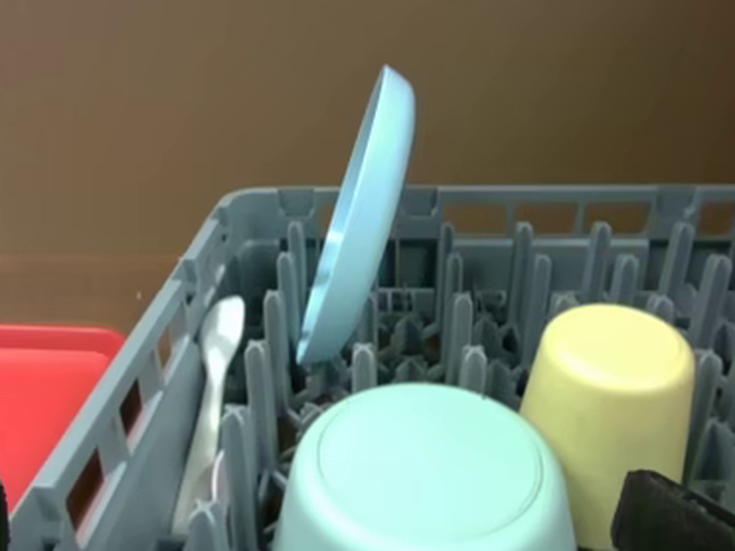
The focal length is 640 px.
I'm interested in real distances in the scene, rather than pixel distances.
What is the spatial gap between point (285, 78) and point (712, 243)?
14.64 inches

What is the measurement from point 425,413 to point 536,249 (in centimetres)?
26.7

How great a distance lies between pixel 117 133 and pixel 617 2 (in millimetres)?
455

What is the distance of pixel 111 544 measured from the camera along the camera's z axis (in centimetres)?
25.5

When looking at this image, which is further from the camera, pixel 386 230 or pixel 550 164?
pixel 550 164

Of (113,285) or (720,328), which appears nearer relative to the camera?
(720,328)

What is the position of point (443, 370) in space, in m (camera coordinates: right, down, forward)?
(0.051, 0.064, 0.441)

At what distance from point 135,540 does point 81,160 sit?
1.429ft

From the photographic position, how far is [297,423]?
0.376 metres

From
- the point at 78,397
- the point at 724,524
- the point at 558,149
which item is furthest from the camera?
the point at 558,149

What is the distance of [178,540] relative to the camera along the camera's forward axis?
0.298 meters

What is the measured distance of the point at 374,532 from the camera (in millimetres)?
209

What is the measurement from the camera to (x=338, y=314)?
32.1 centimetres

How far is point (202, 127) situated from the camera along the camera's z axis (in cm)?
58.7

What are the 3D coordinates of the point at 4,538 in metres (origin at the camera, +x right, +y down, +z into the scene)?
(-0.054, 0.040, 0.092)

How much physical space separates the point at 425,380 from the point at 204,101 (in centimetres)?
33.3

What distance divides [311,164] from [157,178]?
0.500ft

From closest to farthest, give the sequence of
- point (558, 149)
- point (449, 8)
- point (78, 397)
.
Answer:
point (78, 397)
point (449, 8)
point (558, 149)

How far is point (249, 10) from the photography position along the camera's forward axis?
0.543 m

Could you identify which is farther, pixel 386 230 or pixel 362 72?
pixel 362 72

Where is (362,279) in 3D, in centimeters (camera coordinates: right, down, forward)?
(-0.3, 0.2, 31.4)

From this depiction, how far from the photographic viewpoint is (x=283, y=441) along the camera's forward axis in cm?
36.7

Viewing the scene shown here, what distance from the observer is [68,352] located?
1.527 feet
